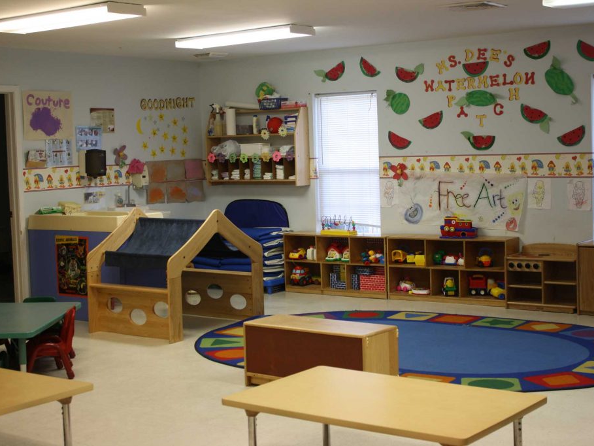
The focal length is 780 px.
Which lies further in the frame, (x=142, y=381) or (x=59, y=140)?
(x=59, y=140)

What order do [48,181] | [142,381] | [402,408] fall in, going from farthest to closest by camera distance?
[48,181] > [142,381] > [402,408]

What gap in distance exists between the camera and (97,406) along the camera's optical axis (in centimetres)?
528

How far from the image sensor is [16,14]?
6.19m

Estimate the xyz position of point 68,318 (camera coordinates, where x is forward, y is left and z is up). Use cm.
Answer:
(597, 175, -73)

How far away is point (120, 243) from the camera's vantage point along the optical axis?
7.66 meters

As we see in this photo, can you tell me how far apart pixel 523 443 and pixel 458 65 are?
5.19 m

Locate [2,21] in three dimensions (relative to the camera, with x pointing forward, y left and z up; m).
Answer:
(6.40, 2.41, 1.65)

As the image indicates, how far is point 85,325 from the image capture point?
7871 millimetres

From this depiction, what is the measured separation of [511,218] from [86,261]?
4418 millimetres

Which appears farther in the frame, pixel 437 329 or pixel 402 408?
pixel 437 329

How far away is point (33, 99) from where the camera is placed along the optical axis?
27.3 feet

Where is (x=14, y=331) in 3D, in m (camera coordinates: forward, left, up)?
(5.51, 2.00, -0.77)

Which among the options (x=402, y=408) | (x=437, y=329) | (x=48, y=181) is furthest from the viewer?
(x=48, y=181)

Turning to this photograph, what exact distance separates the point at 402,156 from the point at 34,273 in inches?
169

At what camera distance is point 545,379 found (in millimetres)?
5501

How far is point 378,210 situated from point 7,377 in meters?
6.14

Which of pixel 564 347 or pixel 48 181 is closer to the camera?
pixel 564 347

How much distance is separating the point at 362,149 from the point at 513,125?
1.87 metres

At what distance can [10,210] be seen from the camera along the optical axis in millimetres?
8284

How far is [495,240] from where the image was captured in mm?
8145

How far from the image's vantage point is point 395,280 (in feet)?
29.3

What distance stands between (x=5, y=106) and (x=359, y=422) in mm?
6395
